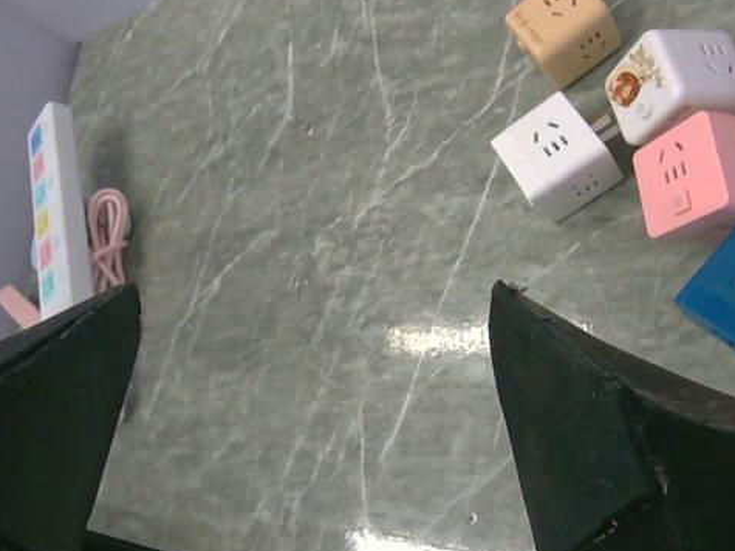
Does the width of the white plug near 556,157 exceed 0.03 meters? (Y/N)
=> Y
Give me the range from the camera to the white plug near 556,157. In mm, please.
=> ~402 millimeters
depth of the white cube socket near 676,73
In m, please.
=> ~0.358 meters
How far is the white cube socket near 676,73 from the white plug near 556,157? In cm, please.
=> ~8.4 centimeters
